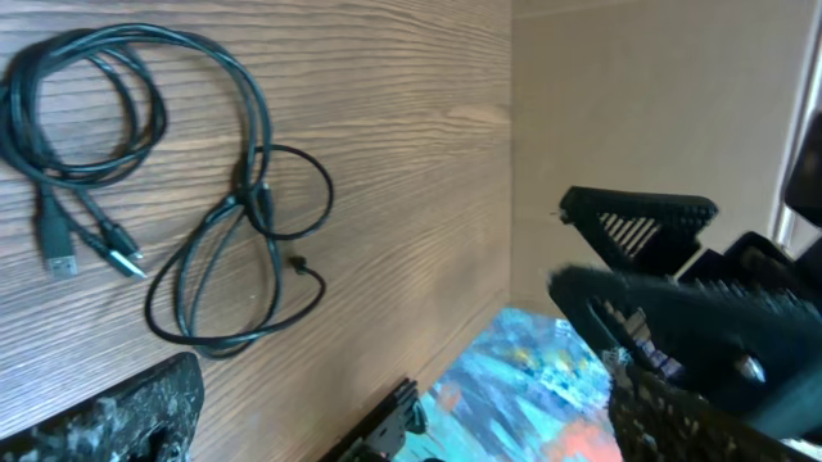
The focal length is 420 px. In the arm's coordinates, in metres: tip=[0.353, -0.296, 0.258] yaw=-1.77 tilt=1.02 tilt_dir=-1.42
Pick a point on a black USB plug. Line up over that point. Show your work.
Black USB plug: at (53, 226)
Where the gripper would land: (27, 246)
Error right in the picture ≈ 0.010 m
Error up in the picture ≈ 0.011 m
Picture right, in the arm's axes = (cos(yaw), sin(yaw)) = (cos(-1.77), sin(-1.77)) = (-0.198, -0.980)
Picture up, in the arm's axes = (-sin(yaw), cos(yaw)) = (0.980, -0.198)
Move = error right × picture right + error up × picture up = 0.010 × (-0.198, -0.980) + 0.011 × (0.980, -0.198) = (0.009, -0.012) m
New position = tip + move = (0.353, -0.296) + (0.009, -0.012) = (0.362, -0.308) m
Length of the move = √(0.009² + (-0.012)²) = 0.015 m
Lined up already (within 0.02 m)? 0.015 < 0.02, so yes
